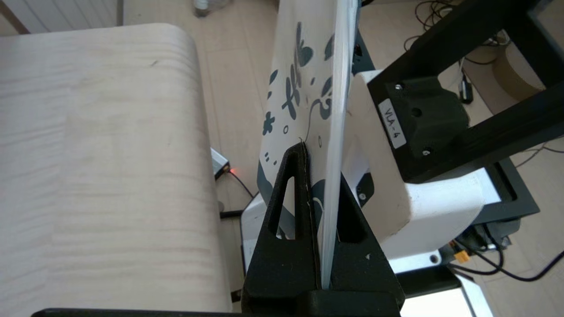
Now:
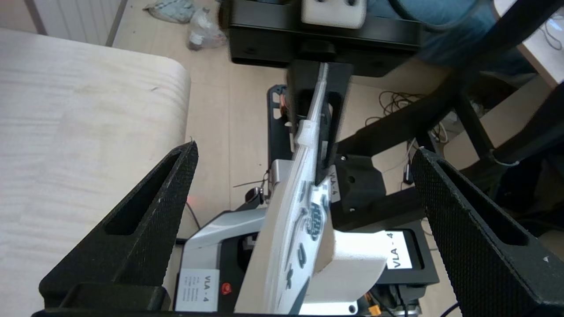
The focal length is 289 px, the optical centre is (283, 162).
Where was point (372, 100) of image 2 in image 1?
[407, 18]
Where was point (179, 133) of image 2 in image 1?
[195, 106]
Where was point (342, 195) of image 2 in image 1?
[408, 136]
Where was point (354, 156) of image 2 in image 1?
[412, 81]
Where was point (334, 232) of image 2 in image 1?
[406, 187]
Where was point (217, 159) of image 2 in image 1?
[253, 124]
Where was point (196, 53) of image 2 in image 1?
[205, 18]
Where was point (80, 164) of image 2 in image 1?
[96, 167]
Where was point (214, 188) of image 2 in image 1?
[258, 154]
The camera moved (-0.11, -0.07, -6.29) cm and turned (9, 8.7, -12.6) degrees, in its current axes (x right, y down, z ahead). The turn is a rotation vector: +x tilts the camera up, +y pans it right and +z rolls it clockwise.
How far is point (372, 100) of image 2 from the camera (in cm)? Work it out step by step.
Same point in image 1: (407, 18)
Lens distortion: small
Without the rotation = (407, 18) rotated by (-9, -8.7, 12.6) degrees = (373, 99)
Parallax in x = 373 - 372 = 1 px, too small to triangulate
Estimated depth ≈ 178.8 cm
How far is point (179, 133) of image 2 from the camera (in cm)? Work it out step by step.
Same point in image 1: (195, 106)
Lens distortion: small
Without the rotation = (195, 106) rotated by (-9, -8.7, 12.6) degrees = (158, 127)
Parallax in x = 158 - 179 = -21 px
Pixels from centre = 158 - 283 = -125 px
Depth = (focal length * move right - pixels from centre * move ahead) / parallax = (289 * (-0.11) - (-125) * (-6.29)) / (-21) = (-31.79 - 786.25) / (-21) = -818.04 / (-21) = 39.0 cm
